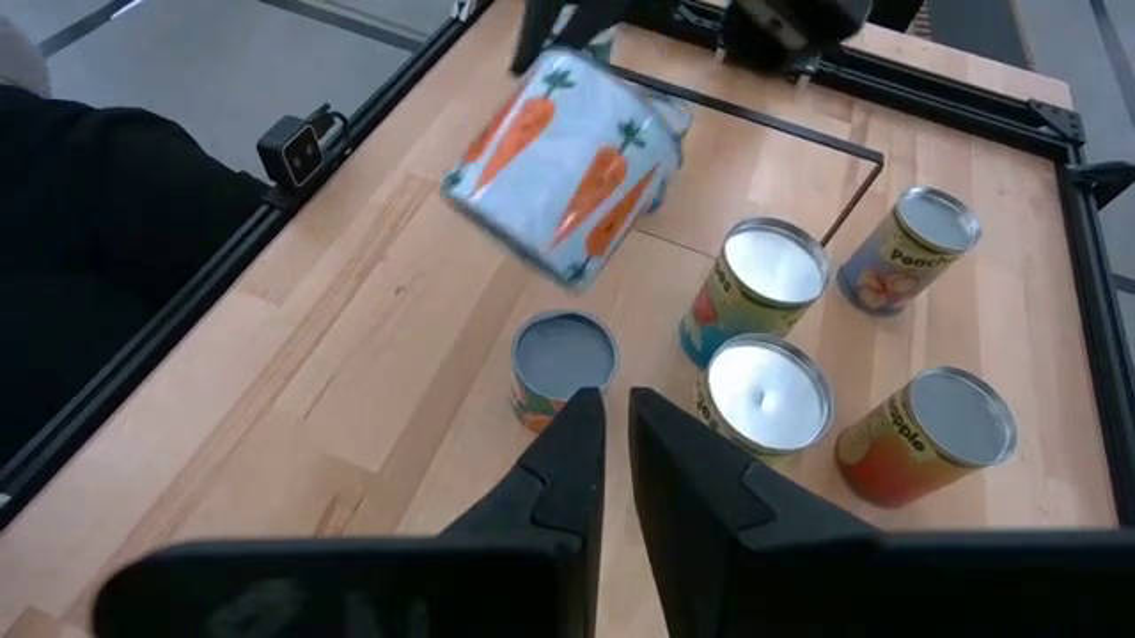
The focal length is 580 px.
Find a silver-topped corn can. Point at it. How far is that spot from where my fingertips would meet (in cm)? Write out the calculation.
Where the fingertips would meet: pixel (619, 417), depth ≈ 10.9 cm
Silver-topped corn can: pixel (767, 282), depth ≈ 34.4 cm
Ahead = object depth − fingertip depth = 34.4 − 10.9 = 23.5 cm
Right of the fingertips ≈ 11.1 cm
Down from the fingertips ≈ -4.0 cm
Total distance = √(ahead² + right² + down²) = √(23.5² + 11.1² + (-4.0)²) = 26.3 cm
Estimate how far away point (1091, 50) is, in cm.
247.5
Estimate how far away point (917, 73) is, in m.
0.72
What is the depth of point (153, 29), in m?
1.90
